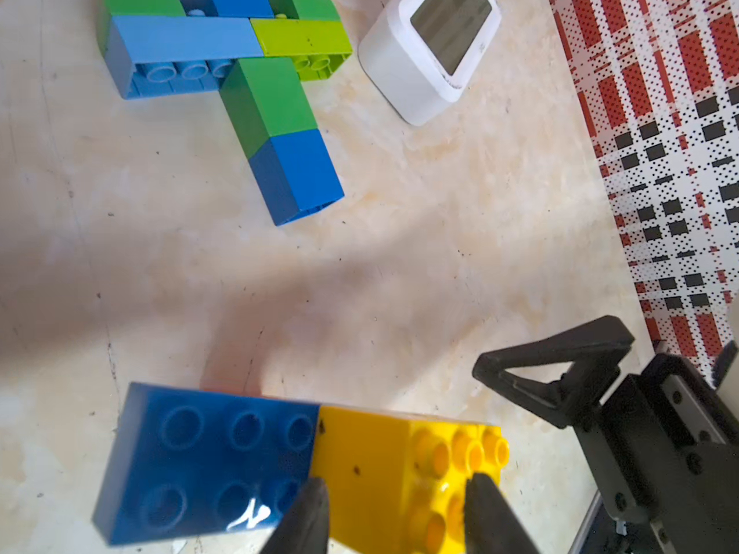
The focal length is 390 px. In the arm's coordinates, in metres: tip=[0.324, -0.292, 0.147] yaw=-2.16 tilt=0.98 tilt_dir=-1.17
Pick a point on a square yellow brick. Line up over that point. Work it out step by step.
Square yellow brick: pixel (395, 464)
Spot straight below the gripper: (395, 496)
Offset right in the picture ≈ -0.002 m
Offset up in the picture ≈ 0.007 m
Picture right, in the arm's axes = (cos(yaw), sin(yaw)) = (cos(-2.16), sin(-2.16)) = (-0.556, -0.831)
Picture up, in the arm's axes = (-sin(yaw), cos(yaw)) = (0.831, -0.556)
Move = offset right × picture right + offset up × picture up = -0.002 × (-0.556, -0.831) + 0.007 × (0.831, -0.556) = (0.007, -0.002) m
Goal = tip + move = (0.324, -0.292) + (0.007, -0.002) = (0.331, -0.294) m
Length of the move = √(0.007² + (-0.002)²) = 0.007 m
Lined up before the move (within 0.02 m)? 0.007 < 0.02, so yes
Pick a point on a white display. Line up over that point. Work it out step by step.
White display: pixel (422, 49)
Spot straight below the gripper: (395, 496)
Offset right in the picture ≈ 0.083 m
Offset up in the picture ≈ 0.237 m
Picture right, in the arm's axes = (cos(yaw), sin(yaw)) = (cos(-2.16), sin(-2.16)) = (-0.556, -0.831)
Picture up, in the arm's axes = (-sin(yaw), cos(yaw)) = (0.831, -0.556)
Move = offset right × picture right + offset up × picture up = 0.083 × (-0.556, -0.831) + 0.237 × (0.831, -0.556) = (0.151, -0.201) m
Goal = tip + move = (0.324, -0.292) + (0.151, -0.201) = (0.475, -0.493) m
Length of the move = √(0.151² + (-0.201)²) = 0.251 m
Lined up before the move (within 0.02 m)? 0.251 ≥ 0.02, so no
